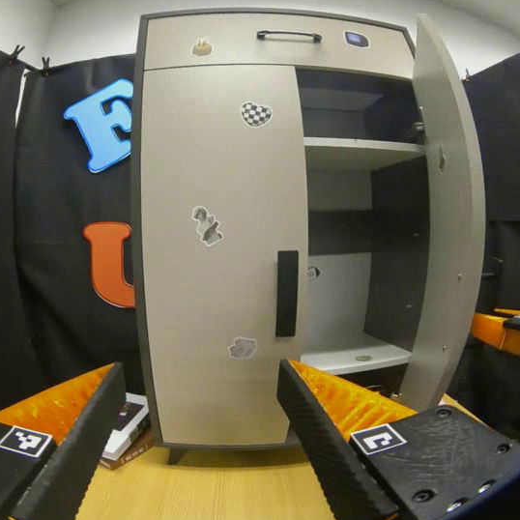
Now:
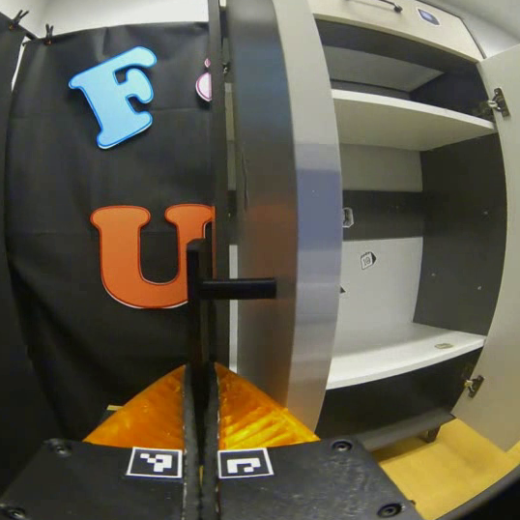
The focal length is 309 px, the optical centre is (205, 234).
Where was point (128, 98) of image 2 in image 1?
[112, 127]
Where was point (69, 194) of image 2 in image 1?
[66, 211]
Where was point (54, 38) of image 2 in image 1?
[50, 69]
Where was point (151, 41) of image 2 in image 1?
[132, 71]
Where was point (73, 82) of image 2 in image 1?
[67, 113]
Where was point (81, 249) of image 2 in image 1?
[76, 257]
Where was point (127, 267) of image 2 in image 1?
[112, 272]
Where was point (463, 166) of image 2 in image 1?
[402, 185]
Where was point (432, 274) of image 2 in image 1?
[376, 289]
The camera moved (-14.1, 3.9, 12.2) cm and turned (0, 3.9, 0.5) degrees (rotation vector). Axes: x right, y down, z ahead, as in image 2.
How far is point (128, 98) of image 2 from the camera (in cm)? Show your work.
In image 1: (112, 127)
Lens distortion: too large to triangulate
Estimated depth ≈ 72.1 cm
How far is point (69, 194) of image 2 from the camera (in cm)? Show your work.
In image 1: (66, 211)
Lens distortion: too large to triangulate
Estimated depth ≈ 71.6 cm
